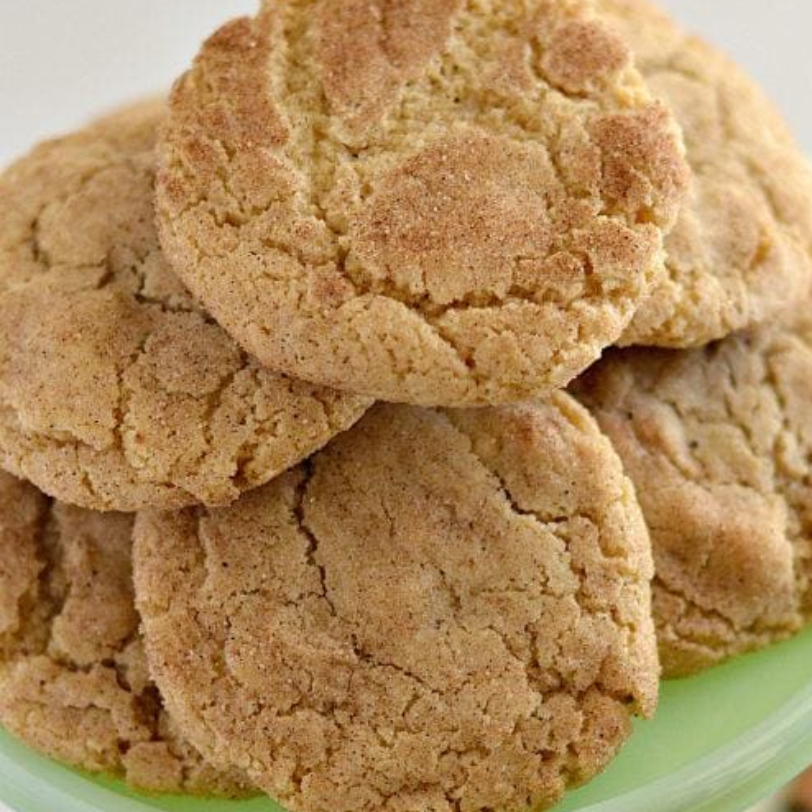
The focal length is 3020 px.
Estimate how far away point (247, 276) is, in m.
0.384
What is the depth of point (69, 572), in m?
0.408
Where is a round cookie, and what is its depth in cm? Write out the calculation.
Pixel: (419, 181)
Endpoints: (161, 160), (678, 201)
Size in the image = √((678 - 161)² + (201 - 160)²) = 519 px
Physical size ≈ 6.7 cm
Depth = focal length × physical size / size in the image = 3020 × 6.7 / 519 = 39.0 cm
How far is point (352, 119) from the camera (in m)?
0.396
